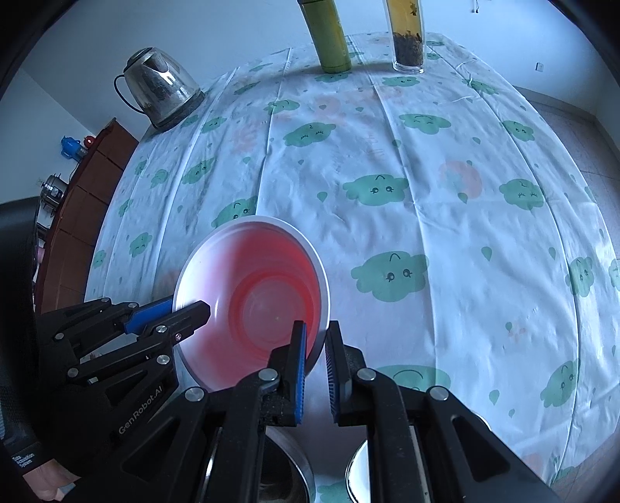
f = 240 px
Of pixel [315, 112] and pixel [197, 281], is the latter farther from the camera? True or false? False
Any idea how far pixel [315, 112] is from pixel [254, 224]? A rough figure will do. About 26 centimetres
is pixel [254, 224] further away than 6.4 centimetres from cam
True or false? True
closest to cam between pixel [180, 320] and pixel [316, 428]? Pixel [180, 320]
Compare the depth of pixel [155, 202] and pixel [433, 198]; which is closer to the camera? Pixel [433, 198]
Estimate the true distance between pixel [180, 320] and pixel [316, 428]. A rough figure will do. About 14 centimetres
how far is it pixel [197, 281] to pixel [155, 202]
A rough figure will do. About 30 centimetres
